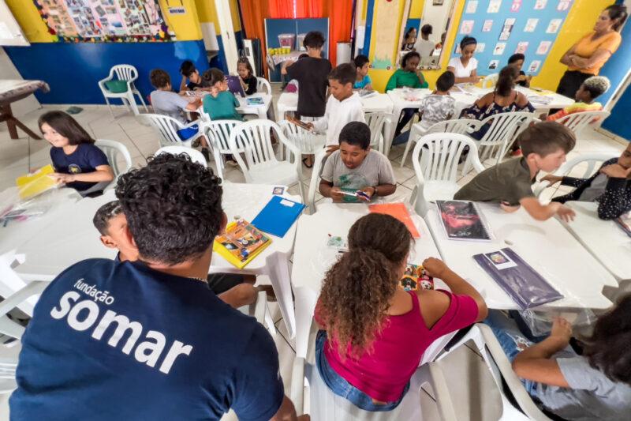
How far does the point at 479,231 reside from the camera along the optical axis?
144 cm

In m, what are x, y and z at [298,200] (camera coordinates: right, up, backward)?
(-0.11, 0.07, -1.69)

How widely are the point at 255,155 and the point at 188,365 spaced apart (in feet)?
7.17

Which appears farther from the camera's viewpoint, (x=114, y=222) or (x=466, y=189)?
(x=466, y=189)

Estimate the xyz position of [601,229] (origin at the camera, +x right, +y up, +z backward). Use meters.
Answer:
(1.62, -0.11, -1.47)

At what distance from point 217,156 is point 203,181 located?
2.17 m

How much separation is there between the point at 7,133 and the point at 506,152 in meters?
8.00

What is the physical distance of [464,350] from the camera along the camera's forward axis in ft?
5.62

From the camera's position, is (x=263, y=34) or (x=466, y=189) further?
(x=263, y=34)

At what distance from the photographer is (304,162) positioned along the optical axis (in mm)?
3658

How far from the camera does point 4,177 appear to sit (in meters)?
3.40

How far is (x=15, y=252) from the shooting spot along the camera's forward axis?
51.9 inches

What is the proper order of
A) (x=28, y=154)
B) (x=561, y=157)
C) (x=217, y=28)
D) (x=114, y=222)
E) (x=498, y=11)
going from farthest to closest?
(x=217, y=28)
(x=498, y=11)
(x=28, y=154)
(x=561, y=157)
(x=114, y=222)

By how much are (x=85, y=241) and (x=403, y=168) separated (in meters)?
3.27

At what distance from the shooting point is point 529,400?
3.00 ft

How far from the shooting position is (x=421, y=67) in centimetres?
513

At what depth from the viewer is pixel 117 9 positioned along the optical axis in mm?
4500

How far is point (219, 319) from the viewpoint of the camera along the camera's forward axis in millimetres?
668

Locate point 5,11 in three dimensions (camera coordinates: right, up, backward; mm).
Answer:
(-5198, 3337, -4367)

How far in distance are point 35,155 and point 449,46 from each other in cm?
718

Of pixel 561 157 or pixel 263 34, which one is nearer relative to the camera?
pixel 561 157

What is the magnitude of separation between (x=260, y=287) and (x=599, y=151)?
5308 millimetres

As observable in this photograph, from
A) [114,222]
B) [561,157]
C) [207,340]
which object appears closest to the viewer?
[207,340]
